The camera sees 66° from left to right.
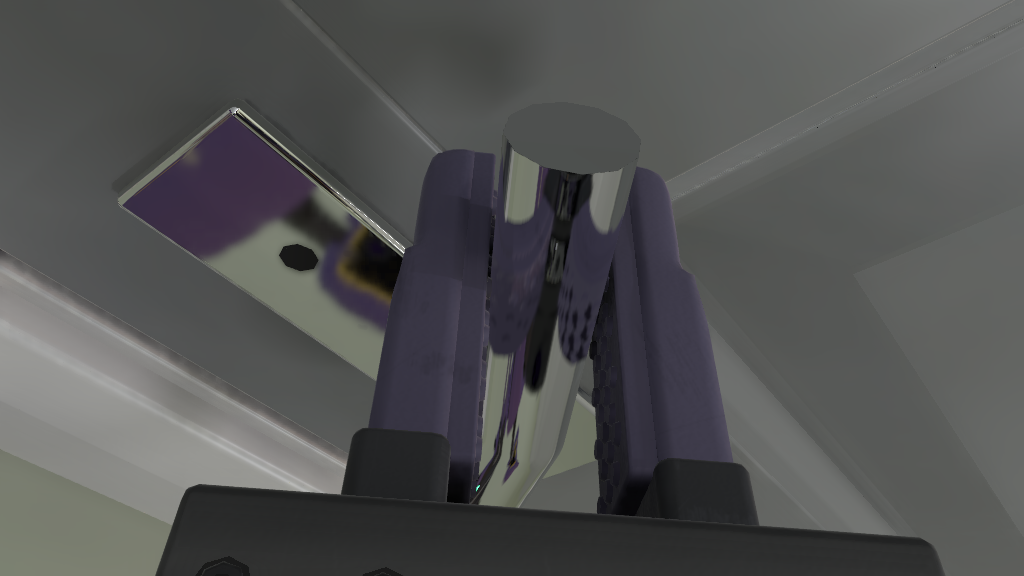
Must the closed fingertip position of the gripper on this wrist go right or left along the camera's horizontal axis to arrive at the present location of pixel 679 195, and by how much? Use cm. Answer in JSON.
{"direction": "right", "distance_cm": 3.3}

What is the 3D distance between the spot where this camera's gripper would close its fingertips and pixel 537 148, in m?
0.038

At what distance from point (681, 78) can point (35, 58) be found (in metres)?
0.122

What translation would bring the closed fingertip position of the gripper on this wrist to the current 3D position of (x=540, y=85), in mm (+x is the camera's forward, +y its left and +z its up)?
(20, 0, 24)

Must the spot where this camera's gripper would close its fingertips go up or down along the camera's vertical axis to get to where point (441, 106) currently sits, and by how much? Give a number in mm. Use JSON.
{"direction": "up", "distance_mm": 21}

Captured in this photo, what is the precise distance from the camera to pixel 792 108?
0.152m

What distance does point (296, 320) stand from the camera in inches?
7.68

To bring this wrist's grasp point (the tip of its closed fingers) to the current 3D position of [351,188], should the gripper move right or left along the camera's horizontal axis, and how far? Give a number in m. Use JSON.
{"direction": "left", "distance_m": 0.040}

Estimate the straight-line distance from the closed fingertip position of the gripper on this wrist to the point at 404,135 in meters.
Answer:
0.043

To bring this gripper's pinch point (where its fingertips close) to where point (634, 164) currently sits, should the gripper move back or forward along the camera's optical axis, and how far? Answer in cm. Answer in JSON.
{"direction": "back", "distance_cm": 3.7}

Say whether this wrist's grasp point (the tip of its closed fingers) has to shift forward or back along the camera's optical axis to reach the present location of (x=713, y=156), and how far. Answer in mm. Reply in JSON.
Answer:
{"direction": "forward", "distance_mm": 32}

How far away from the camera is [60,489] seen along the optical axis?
270 mm

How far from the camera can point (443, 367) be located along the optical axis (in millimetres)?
92

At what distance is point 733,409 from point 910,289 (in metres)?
0.062

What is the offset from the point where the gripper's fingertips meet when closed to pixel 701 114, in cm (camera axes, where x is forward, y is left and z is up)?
(2.4, -3.2, 1.9)

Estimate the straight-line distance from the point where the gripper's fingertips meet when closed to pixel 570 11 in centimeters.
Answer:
3.6

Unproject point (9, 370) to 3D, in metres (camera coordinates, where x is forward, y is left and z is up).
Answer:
(0.199, 0.128, -0.021)

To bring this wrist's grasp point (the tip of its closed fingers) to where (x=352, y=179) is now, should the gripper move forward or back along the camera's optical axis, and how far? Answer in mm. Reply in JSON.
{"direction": "forward", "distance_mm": 38}

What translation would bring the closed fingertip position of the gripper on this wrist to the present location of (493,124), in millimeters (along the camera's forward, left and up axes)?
(27, 9, 18)
